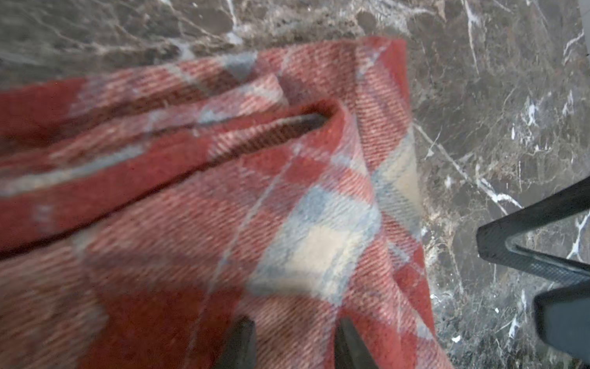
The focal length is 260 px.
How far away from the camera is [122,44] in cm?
10.1

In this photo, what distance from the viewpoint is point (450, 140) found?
0.198 meters

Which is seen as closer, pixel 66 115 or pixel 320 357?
pixel 66 115

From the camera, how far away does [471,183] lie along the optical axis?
20.8 centimetres

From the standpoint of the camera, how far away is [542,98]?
0.920ft

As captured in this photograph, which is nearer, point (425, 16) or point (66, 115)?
point (66, 115)

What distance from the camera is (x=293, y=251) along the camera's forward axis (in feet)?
0.316

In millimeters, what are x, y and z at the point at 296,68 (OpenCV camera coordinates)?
(1, -44, 108)

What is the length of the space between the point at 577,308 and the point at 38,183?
15.3 centimetres

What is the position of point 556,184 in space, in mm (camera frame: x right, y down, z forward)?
(283, 0, 284)

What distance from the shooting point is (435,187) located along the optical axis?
18.6 cm

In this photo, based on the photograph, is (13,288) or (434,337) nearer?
(13,288)

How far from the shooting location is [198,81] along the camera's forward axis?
9.7 cm

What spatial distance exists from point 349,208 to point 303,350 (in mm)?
53

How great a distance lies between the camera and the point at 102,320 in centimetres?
7.1

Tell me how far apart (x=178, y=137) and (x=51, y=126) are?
0.124 feet

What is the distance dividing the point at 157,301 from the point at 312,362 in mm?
61

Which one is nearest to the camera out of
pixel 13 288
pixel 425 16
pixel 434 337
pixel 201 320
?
pixel 13 288

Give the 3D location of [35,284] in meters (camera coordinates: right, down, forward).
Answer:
(-0.062, 0.022, 0.062)

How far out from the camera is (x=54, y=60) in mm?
91

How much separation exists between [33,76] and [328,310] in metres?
0.130

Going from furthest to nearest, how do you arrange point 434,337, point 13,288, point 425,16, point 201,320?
point 425,16, point 434,337, point 201,320, point 13,288

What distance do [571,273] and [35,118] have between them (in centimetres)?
23.5
